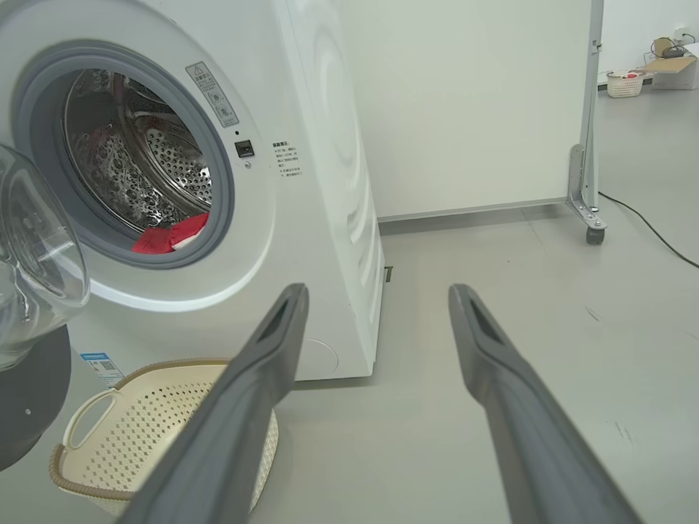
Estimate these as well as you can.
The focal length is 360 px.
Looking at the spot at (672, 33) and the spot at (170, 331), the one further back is the spot at (672, 33).
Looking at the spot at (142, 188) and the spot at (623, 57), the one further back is the spot at (623, 57).
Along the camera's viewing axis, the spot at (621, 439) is 45.3cm out.
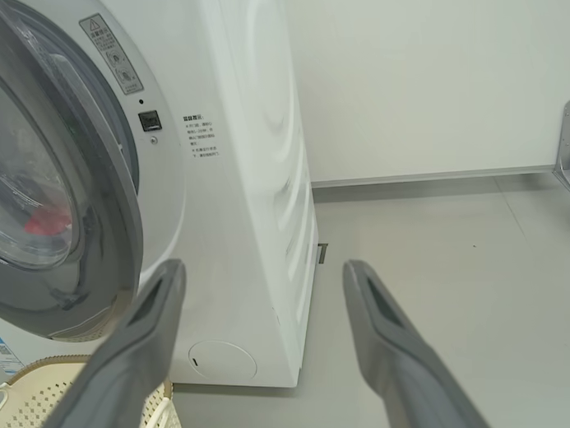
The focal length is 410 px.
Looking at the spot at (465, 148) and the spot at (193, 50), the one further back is the spot at (465, 148).
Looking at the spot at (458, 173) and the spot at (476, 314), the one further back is the spot at (458, 173).
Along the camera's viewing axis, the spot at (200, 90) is 36.7cm out.
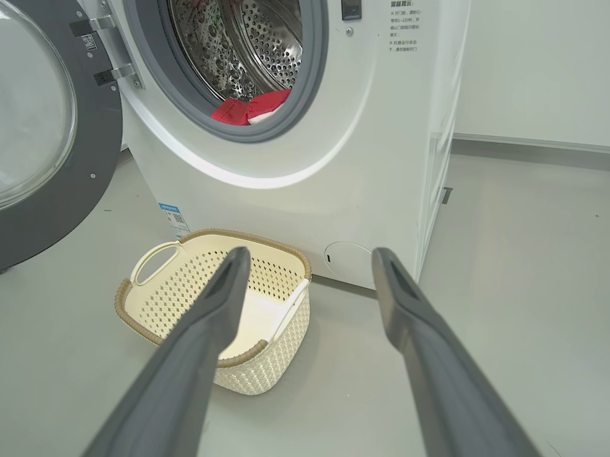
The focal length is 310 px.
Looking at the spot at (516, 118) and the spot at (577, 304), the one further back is the spot at (516, 118).
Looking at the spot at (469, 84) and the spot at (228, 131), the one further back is the spot at (469, 84).
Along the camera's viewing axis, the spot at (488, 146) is 91.0cm out.
